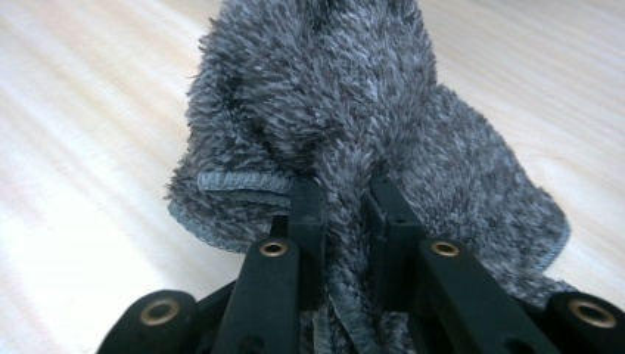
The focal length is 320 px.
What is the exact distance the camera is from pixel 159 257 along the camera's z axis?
14.0 centimetres

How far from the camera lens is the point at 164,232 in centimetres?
14.5

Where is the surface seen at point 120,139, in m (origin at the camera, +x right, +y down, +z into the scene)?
(-0.099, -0.019, 0.164)

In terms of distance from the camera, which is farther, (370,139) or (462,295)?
(370,139)

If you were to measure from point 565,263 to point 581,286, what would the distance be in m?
0.011

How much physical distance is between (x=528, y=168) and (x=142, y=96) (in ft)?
0.699

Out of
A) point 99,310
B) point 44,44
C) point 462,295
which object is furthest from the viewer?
point 44,44

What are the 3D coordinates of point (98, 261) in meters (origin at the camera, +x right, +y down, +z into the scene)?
(-0.093, 0.037, 0.138)

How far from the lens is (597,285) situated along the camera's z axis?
0.146 m

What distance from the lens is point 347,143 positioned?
0.285 feet

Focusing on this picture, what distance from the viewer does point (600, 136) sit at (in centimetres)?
18.2

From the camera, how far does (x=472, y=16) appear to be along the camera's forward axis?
219 mm

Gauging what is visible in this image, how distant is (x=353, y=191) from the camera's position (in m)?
0.086

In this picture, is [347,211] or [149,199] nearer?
[347,211]

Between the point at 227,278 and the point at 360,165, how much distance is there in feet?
0.278

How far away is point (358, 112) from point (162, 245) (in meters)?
0.108

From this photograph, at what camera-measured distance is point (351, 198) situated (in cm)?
8.6
